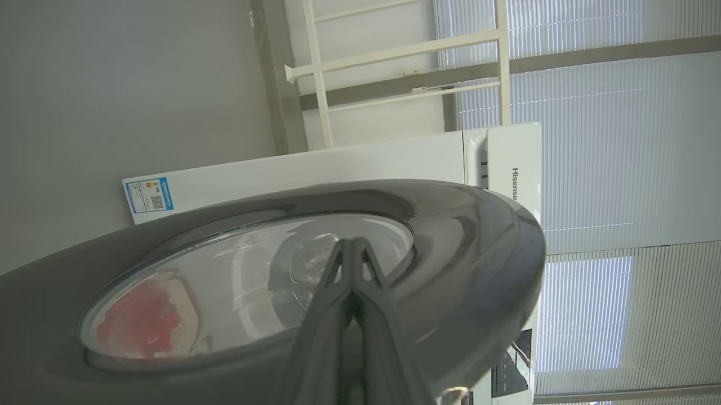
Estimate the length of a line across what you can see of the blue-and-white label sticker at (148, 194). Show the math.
Physical size ≈ 6.3 cm
Edges: (147, 180), (151, 210)
Apparent size = √((151 − 147)² + (210 − 180)²) = 30 px
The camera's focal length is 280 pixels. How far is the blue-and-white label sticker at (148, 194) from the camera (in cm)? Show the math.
Depth = focal length × physical size ÷ apparent size = 280 × 6.3 ÷ 30 = 58.8 cm
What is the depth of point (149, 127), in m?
0.638
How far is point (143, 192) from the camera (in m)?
0.544
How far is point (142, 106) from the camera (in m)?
0.627
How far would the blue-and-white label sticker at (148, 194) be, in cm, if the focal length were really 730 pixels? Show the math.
Depth = focal length × physical size ÷ apparent size = 730 × 6.3 ÷ 30 = 153.3 cm
